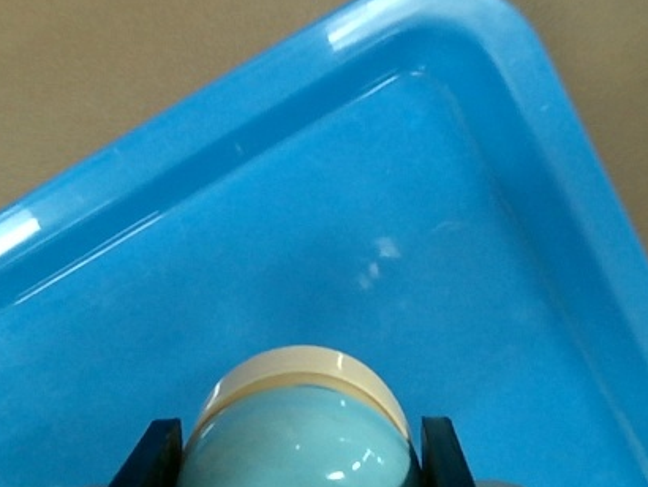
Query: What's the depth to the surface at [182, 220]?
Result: Depth: 0.201 meters.
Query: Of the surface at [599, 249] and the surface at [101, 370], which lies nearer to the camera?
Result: Closer: the surface at [599, 249]
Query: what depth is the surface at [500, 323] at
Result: Its depth is about 0.212 meters.
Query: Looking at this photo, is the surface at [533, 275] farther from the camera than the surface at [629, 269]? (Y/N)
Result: Y
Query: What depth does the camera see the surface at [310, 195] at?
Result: Estimated at 0.201 meters.
